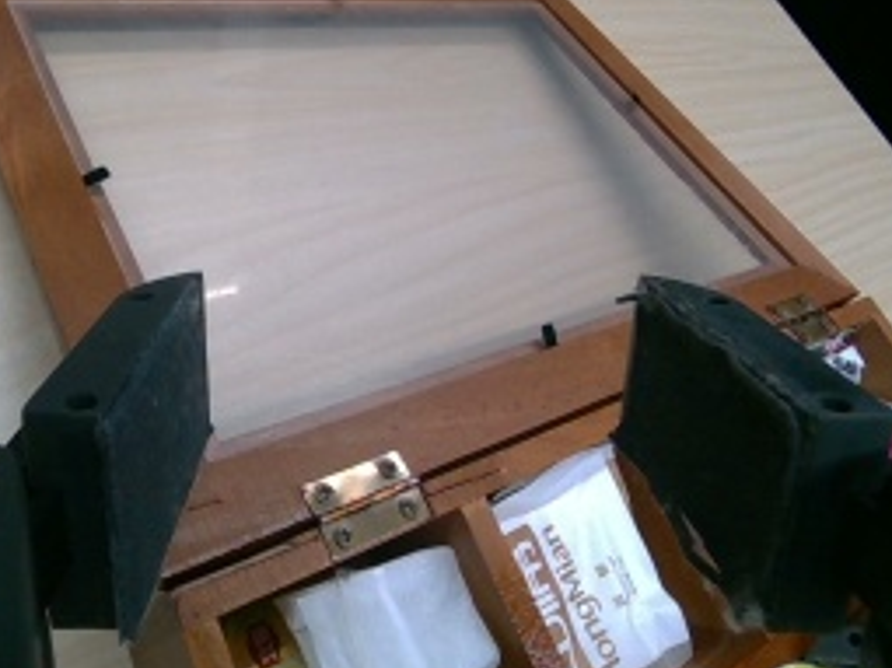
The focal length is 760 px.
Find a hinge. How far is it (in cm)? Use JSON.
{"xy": [365, 501], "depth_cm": 15.0}
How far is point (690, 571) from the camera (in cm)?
18.7
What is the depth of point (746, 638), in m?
0.179
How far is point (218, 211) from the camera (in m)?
0.232
